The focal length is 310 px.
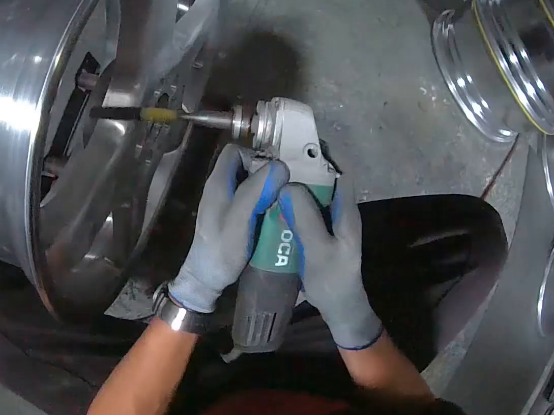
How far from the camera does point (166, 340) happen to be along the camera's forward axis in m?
0.261

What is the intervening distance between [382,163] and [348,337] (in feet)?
1.902

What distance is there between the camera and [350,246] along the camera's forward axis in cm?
27.8

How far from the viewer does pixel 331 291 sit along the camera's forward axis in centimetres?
27.6

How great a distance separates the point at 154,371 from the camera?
0.250 metres

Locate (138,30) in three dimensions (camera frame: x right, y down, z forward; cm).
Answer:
(-10.5, -14.9, 20.7)

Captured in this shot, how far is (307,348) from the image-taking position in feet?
1.236

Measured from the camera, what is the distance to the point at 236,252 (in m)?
0.258

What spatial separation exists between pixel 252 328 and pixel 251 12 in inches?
29.90

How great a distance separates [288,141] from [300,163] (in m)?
0.020

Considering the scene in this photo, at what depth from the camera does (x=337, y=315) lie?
289mm

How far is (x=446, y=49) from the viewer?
2.576ft

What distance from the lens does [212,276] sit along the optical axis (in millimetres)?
271

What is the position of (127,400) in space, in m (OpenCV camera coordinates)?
(-0.139, 0.192, 0.237)

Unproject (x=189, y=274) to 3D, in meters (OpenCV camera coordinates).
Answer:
(-0.080, 0.062, 0.276)
